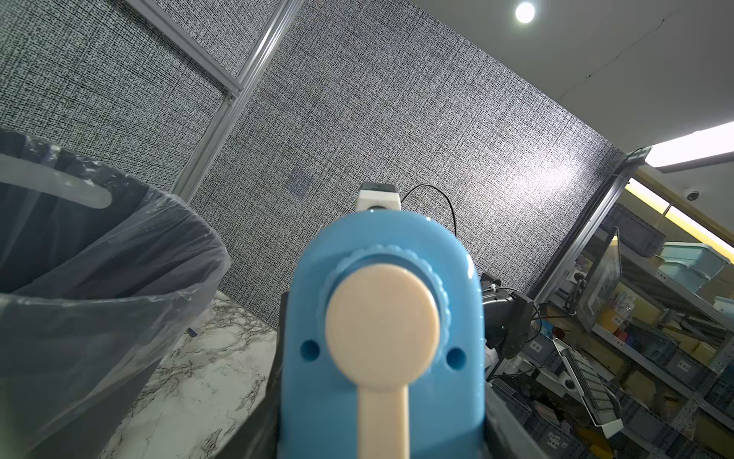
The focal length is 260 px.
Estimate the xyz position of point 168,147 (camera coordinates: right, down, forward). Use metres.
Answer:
(-0.508, -0.198, 0.627)

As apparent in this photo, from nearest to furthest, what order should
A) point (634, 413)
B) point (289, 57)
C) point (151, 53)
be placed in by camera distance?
point (151, 53), point (289, 57), point (634, 413)

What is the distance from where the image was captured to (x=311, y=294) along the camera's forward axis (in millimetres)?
73

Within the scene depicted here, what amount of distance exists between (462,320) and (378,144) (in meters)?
0.69

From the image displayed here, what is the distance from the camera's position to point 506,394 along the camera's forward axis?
5.143ft

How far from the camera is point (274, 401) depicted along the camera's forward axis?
76 mm

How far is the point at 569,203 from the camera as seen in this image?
701 mm

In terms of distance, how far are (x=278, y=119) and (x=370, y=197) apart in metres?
0.67

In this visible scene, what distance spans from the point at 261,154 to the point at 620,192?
3.198 feet

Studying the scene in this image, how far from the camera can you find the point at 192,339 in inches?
19.55

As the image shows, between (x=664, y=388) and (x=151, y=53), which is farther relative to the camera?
(x=664, y=388)

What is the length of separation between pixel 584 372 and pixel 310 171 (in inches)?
32.36

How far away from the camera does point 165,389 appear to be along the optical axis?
392 millimetres

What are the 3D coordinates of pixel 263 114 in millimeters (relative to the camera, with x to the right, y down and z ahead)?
(-317, -316, 724)

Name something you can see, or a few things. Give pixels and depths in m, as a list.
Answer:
- lined grey trash bin [100, 277]: 0.251 m

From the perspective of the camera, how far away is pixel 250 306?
0.76 meters

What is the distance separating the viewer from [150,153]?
0.60 meters
